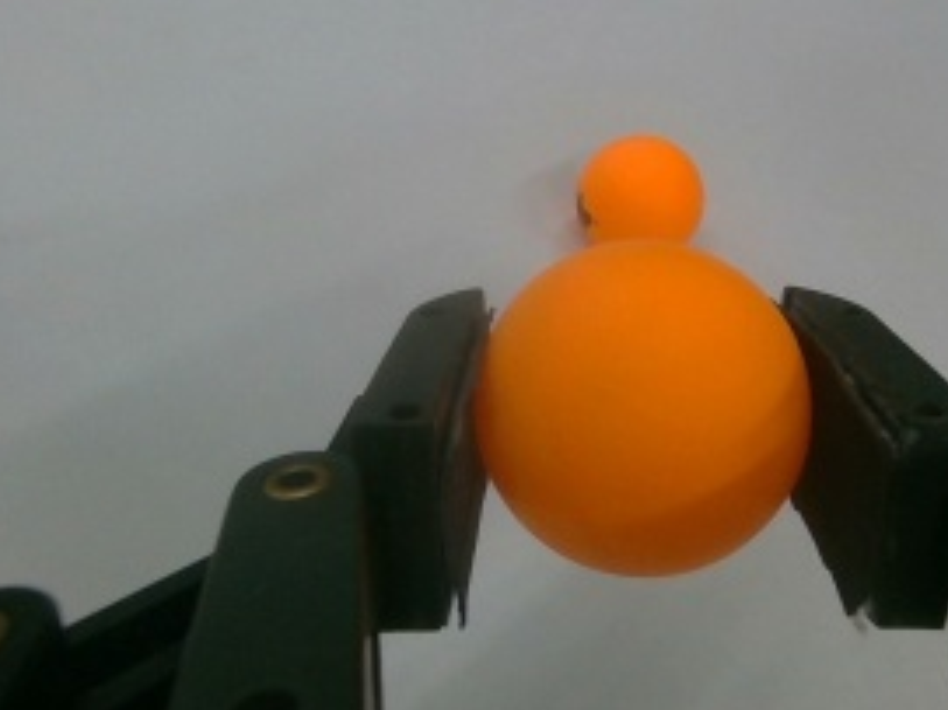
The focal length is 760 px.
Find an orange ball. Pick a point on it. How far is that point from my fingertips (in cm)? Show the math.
Where the fingertips would meet: at (624, 354), depth ~ 11.4 cm
Orange ball: at (638, 201), depth ~ 22.4 cm
Ahead = object depth - fingertip depth = 22.4 - 11.4 = 11.0 cm
Right of the fingertips ~ 1.3 cm
Down from the fingertips ~ -3.8 cm
Total distance = sqrt(ahead**2 + right**2 + down**2) = sqrt(11.0**2 + 1.3**2 + (-3.8)**2) = 11.7 cm
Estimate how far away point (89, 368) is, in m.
0.188
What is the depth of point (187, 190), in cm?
22.5
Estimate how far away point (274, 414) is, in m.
0.193
